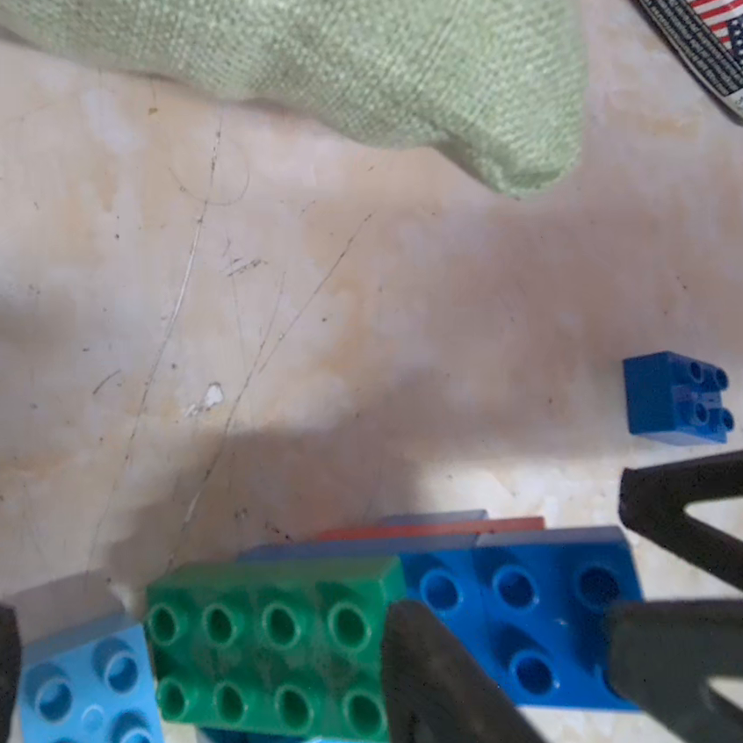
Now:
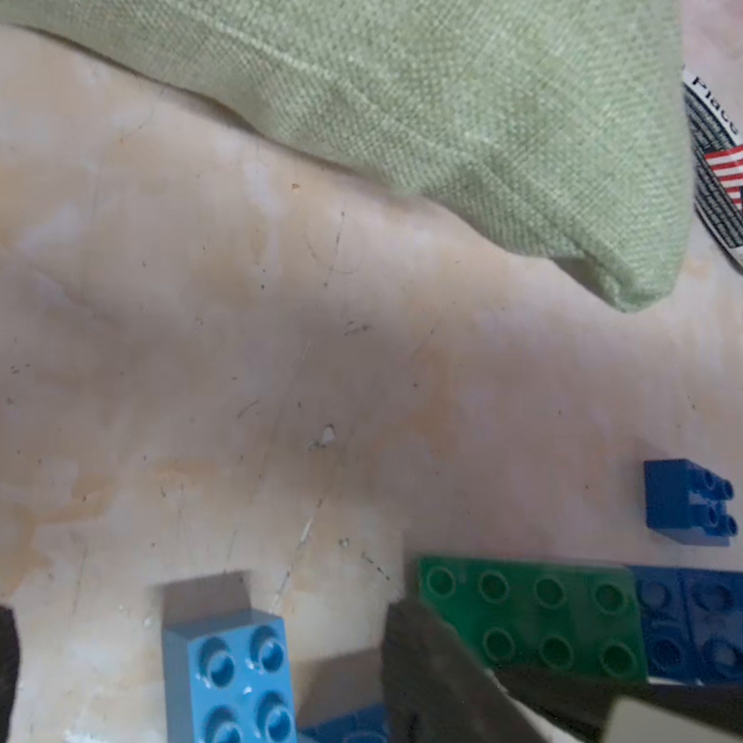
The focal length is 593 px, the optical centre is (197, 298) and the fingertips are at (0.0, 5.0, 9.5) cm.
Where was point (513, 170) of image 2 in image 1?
[325, 40]
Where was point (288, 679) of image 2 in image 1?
[148, 694]
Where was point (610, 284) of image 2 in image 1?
[489, 168]
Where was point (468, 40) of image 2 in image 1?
out of view
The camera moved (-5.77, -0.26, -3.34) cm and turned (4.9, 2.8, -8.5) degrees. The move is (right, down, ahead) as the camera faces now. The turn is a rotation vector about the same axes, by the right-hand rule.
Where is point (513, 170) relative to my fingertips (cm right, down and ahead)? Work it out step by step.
Same point in image 1: (325, 40)
Lens distortion: small
Without the rotation = (325, 40) rotated by (-4.9, -2.8, 8.5) degrees = (323, 119)
Shift in x = 323 - 513 = -190 px
Pixels from centre = 323 - 197 = 126 px
Depth = (focal length × move right - pixels from centre × move ahead) / shift = (593 × (-5.77) - 126 × (-3.34)) / (-190) = (-3421.61 - (-420.84)) / (-190) = -3000.77 / (-190) = 15.8 cm
Right of the camera ≈ 8.4 cm
Down from the camera ≈ -3.2 cm
Offset = (right, down, depth) - fingertips = (8.4, -3.2, 15.8) - (0.0, 5.0, 9.5) = (8.4, -8.2, 6.3) cm
If I closed now, would that point be between the fingertips? no
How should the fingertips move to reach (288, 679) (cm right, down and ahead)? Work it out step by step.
Same point in image 1: (148, 694)
Lens distortion: small
Without the rotation = (148, 694) rotated by (-4.9, -2.8, 8.5) degrees = (48, 760)
Shift in x = 48 - 288 = -240 px
Pixels from centre = 48 - 197 = -149 px
Depth = (focal length × move right - pixels from centre × move ahead) / shift = (593 × (-5.77) - (-149) × (-3.34)) / (-240) = (-3421.61 - 497.66) / (-240) = -3919.27 / (-240) = 16.3 cm
Right of the camera ≈ 2.5 cm
Down from the camera ≈ 9.8 cm
Offset = (right, down, depth) - fingertips = (2.5, 9.8, 16.3) - (0.0, 5.0, 9.5) = (2.5, 4.8, 6.8) cm
If I closed now, would that point be between the fingertips? no
